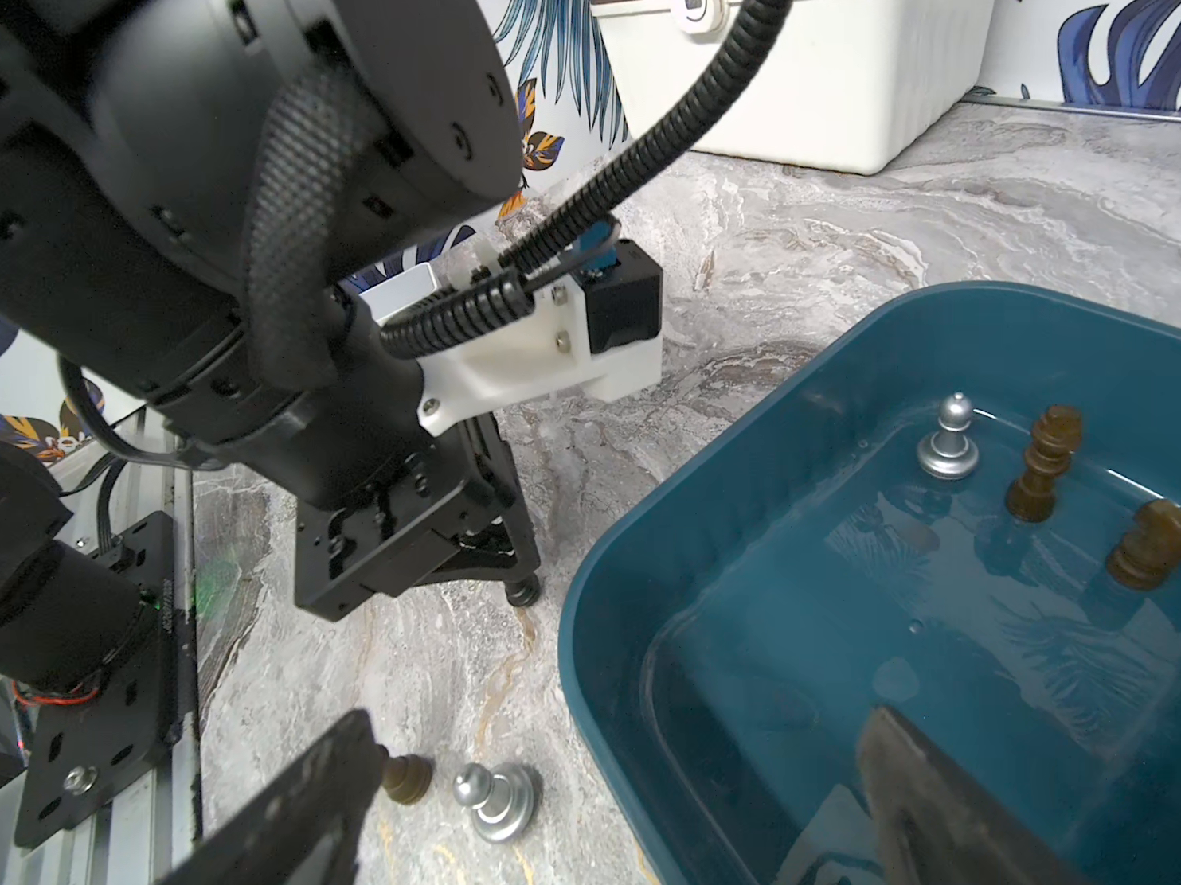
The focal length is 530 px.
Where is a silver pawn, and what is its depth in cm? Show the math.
Position in the image: (947, 450)
Opposite edges: (941, 403), (952, 480)
Span in pixels = √((952 − 941)² + (480 − 403)²) = 78 px
Actual span ≈ 3.4 cm
Distance = focal length × actual span / span in pixels = 530 × 3.4 / 78 = 23.1 cm
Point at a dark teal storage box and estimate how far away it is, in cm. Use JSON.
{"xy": [809, 582], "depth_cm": 23.6}
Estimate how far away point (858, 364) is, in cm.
24.6
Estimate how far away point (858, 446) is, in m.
0.27
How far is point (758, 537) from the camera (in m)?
0.25
